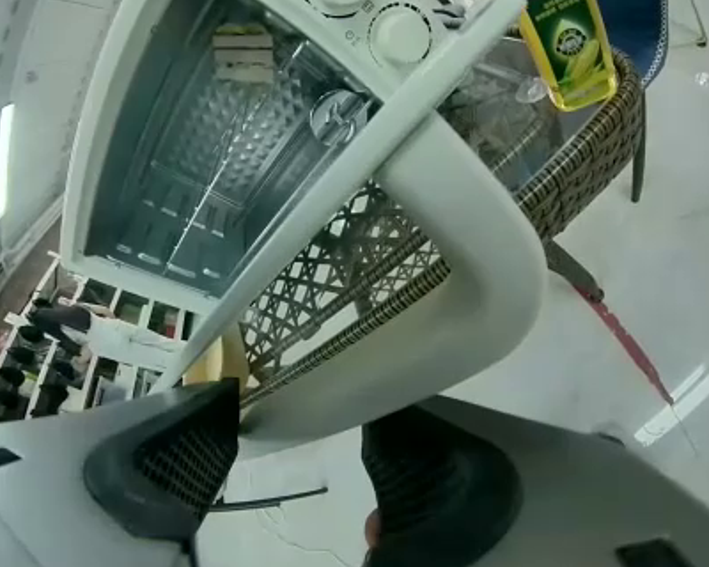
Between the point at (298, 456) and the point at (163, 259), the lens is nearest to the point at (163, 259).
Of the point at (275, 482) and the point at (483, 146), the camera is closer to the point at (483, 146).
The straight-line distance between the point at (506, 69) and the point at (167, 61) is 307 millimetres.
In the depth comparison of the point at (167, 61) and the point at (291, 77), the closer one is the point at (167, 61).
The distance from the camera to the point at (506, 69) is 188 millimetres.
